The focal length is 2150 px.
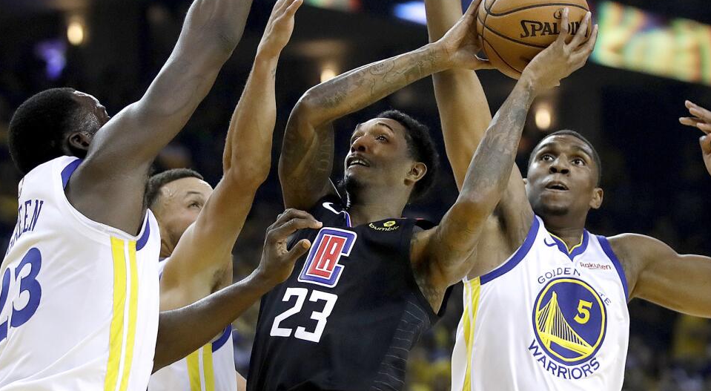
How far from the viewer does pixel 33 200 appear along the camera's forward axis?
20.8 feet

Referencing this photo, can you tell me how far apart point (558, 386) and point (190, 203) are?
1976 millimetres

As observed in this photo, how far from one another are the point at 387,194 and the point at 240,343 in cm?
1357

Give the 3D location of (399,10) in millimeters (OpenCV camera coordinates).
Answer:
(599, -2538, 29499)

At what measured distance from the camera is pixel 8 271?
6.40 m

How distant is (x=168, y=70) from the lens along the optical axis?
21.7 feet

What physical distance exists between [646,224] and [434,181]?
27.2 meters

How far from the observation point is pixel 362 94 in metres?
8.00

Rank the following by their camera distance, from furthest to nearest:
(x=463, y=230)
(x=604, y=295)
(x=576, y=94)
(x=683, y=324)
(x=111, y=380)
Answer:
(x=576, y=94)
(x=683, y=324)
(x=604, y=295)
(x=463, y=230)
(x=111, y=380)

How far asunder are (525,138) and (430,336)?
30.9 ft

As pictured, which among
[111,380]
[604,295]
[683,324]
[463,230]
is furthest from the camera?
[683,324]

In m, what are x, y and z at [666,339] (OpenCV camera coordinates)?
(4.59, 2.12, 31.74)

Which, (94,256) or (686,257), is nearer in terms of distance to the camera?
(94,256)

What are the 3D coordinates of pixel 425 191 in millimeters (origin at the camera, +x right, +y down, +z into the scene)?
(281, -18, 8693)

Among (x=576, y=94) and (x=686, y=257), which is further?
(x=576, y=94)

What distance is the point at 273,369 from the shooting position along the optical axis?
23.7 ft

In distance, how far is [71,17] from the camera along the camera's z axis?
106ft

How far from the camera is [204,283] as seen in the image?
8449mm

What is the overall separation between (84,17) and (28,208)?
26.0 meters

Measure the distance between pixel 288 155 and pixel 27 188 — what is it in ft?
6.05

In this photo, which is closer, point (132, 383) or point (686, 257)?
point (132, 383)

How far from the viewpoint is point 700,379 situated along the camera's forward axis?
28.9 m

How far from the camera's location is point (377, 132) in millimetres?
8400
